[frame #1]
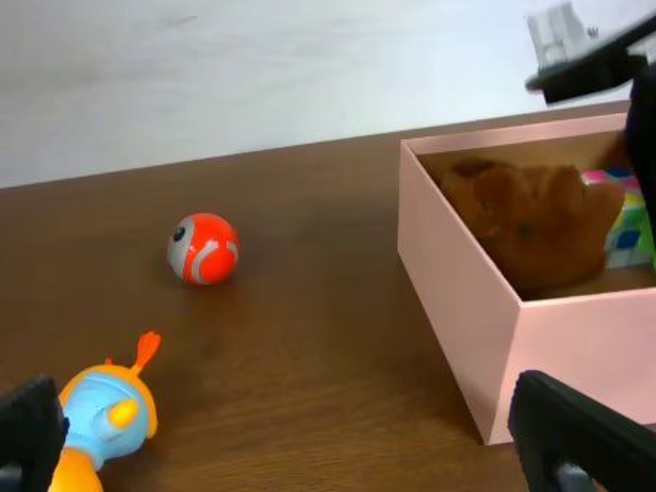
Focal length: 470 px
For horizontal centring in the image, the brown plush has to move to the left.
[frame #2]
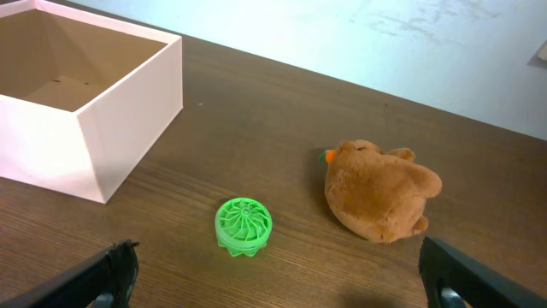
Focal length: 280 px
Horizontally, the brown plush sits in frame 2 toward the right.
